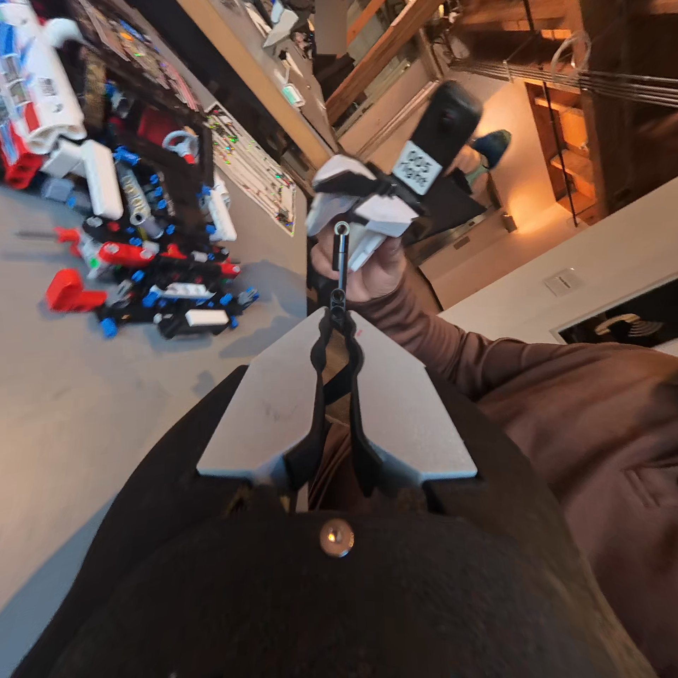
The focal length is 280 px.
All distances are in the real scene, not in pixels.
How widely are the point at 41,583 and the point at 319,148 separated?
0.576m

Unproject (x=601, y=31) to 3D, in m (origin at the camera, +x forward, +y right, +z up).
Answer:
(2.755, 2.540, 2.974)

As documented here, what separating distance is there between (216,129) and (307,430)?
1.522 feet

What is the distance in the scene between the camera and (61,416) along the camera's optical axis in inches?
4.64

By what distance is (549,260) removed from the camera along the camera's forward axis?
2652mm

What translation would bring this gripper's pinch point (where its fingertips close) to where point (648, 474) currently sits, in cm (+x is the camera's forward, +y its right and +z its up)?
(6.6, 23.7, -11.9)

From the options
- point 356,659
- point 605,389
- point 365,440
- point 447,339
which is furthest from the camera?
point 447,339

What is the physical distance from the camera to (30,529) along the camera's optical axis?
9.7 cm

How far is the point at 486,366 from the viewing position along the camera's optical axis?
40.7 cm

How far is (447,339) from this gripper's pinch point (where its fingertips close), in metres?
0.325

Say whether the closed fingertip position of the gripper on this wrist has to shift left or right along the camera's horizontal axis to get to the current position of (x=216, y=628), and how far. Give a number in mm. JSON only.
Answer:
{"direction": "left", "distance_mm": 17}

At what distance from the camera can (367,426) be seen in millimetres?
75

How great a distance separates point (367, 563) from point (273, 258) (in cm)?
32.1

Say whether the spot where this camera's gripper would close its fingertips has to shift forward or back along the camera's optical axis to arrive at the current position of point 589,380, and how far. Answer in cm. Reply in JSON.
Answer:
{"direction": "forward", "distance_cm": 14.6}

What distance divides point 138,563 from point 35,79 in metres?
0.227

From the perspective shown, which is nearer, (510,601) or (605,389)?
(510,601)

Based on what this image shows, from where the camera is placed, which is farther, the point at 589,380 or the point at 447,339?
the point at 447,339

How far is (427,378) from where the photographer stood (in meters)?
0.090

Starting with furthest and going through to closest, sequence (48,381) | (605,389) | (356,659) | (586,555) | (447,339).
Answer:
(447,339) → (605,389) → (586,555) → (48,381) → (356,659)

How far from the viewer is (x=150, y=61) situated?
18.6 centimetres

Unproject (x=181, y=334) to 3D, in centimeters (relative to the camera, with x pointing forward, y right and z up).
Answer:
(18.2, -10.1, 0.3)

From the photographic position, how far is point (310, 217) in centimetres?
20.9

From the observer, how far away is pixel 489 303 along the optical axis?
283.2 centimetres

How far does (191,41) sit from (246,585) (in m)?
0.630

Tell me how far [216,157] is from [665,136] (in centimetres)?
496.9

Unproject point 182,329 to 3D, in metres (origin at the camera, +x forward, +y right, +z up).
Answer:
(0.169, -0.093, 0.006)

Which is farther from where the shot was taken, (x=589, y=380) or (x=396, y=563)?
(x=589, y=380)
